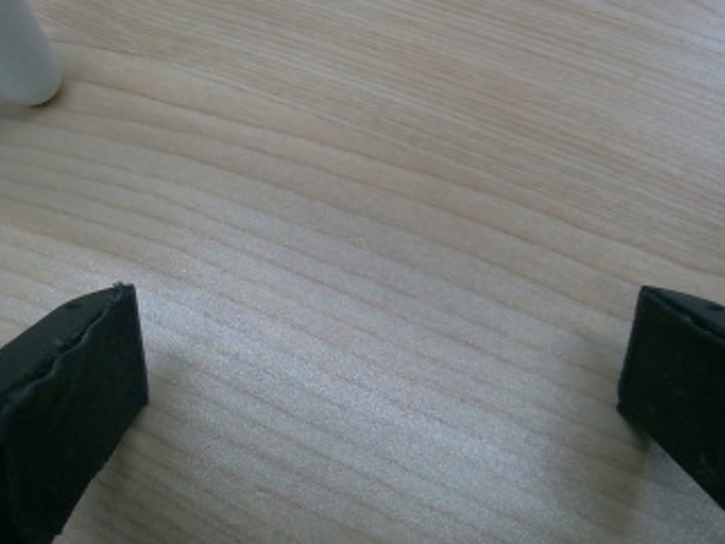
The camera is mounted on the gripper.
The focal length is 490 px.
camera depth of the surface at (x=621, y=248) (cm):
11.2
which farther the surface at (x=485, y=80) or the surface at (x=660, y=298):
surface at (x=485, y=80)
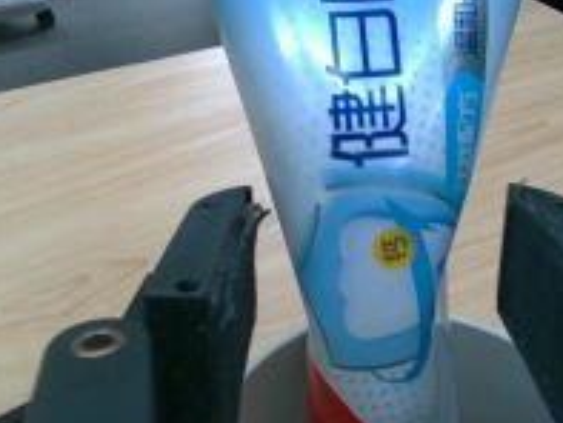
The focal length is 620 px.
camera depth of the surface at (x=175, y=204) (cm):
31.0
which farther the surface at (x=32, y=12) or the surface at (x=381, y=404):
surface at (x=32, y=12)
